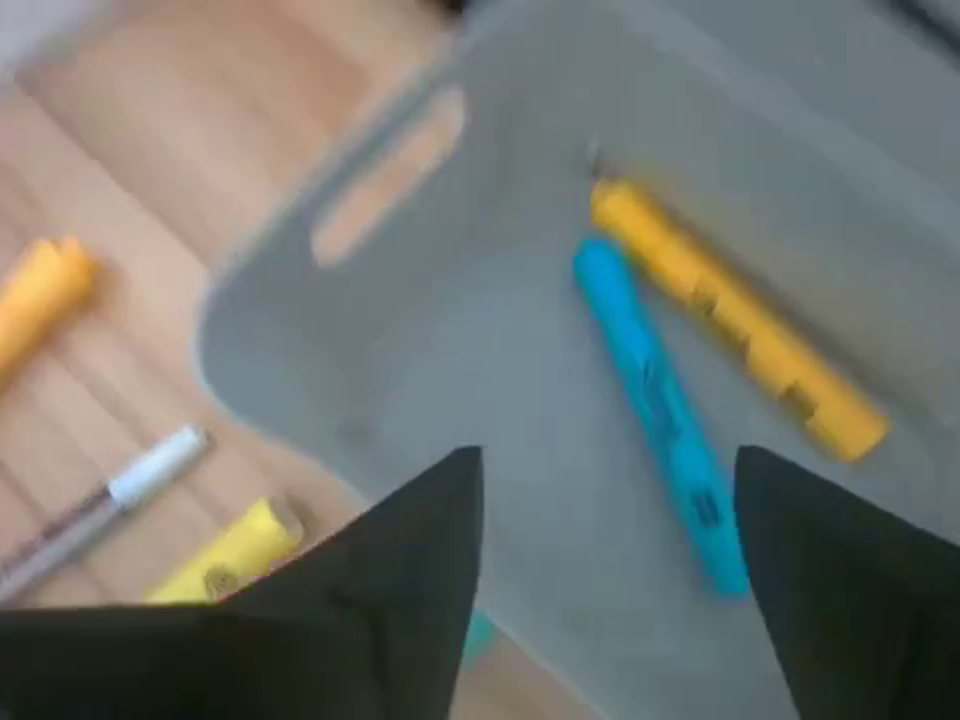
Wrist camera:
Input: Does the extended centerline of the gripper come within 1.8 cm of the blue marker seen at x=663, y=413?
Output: no
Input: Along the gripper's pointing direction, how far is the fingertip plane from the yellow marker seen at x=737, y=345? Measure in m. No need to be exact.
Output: 0.11 m more.
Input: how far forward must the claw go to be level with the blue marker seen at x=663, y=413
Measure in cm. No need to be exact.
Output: About 9 cm, forward only.
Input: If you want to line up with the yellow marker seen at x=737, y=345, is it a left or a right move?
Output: I'd say right.
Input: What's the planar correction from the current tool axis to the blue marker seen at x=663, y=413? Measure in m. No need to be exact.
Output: The gripper should go 0.02 m right and 0.03 m down.
